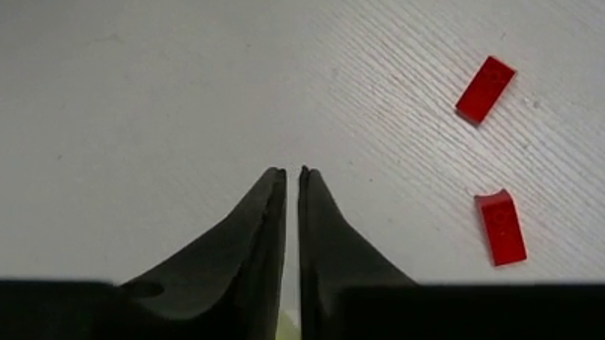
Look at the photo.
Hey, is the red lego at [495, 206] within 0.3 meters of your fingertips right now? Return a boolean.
true
